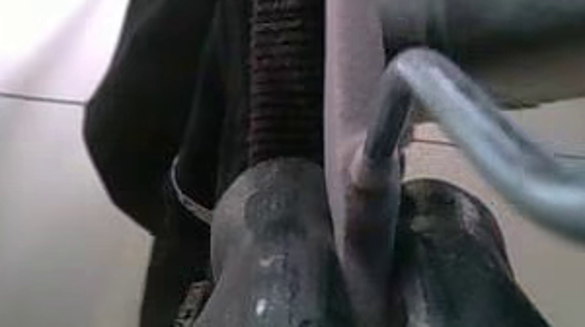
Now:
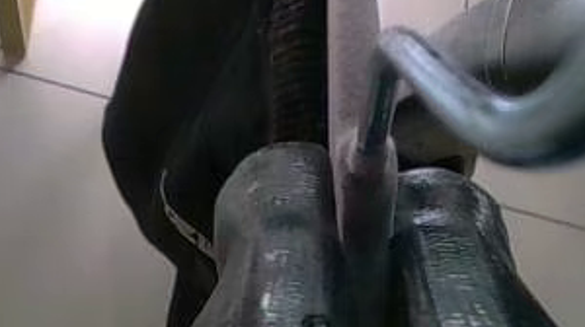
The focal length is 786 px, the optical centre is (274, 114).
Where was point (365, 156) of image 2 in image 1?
on the gripper
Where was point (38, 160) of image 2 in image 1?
out of view
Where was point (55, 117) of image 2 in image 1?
out of view
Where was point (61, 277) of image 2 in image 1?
out of view
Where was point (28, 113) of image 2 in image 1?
out of view
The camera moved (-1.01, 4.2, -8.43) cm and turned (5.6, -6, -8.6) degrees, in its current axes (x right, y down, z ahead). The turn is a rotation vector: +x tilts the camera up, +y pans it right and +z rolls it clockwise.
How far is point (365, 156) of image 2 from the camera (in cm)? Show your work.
Same point in image 1: it moves with the camera, so can't triangulate
Estimated depth ≈ 8.4 cm
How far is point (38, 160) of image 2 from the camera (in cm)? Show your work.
Same point in image 1: out of view, so can't triangulate
Estimated depth ≈ 91.1 cm
